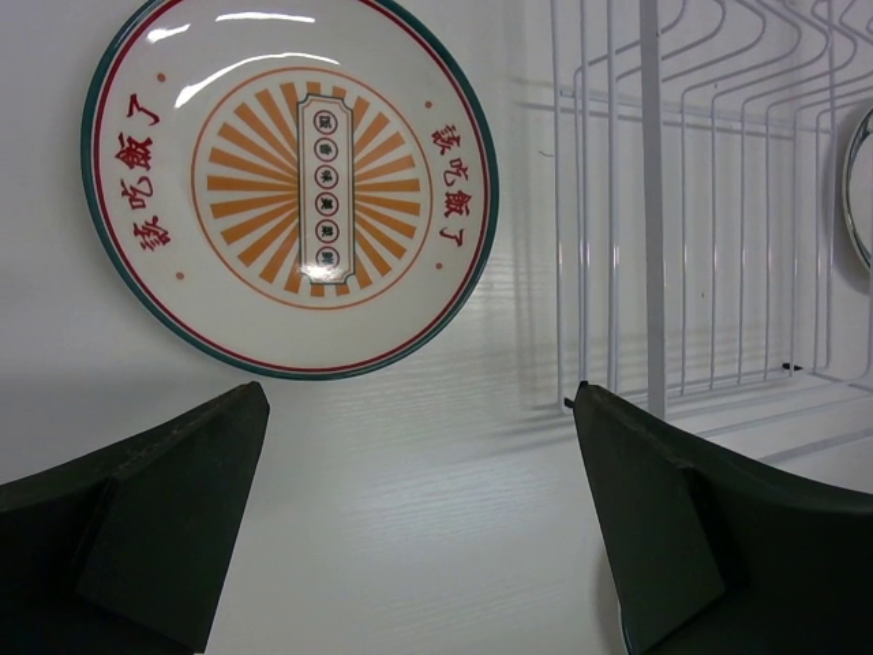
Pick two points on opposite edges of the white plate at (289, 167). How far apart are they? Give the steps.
Physical span ≈ 19.8 cm
Edge pixels: (86, 188), (497, 188)
Span in pixels = 497 - 86 = 411 px
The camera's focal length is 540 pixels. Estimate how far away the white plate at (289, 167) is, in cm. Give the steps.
Depth = focal length × physical span / span in pixels = 540 × 19.8 / 411 = 26.0 cm
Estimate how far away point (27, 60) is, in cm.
22.8
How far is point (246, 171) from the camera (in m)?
0.262
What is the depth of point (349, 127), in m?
0.282
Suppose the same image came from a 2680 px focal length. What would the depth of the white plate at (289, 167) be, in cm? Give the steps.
Depth = focal length × physical span / span in pixels = 2680 × 19.8 / 411 = 129.1 cm
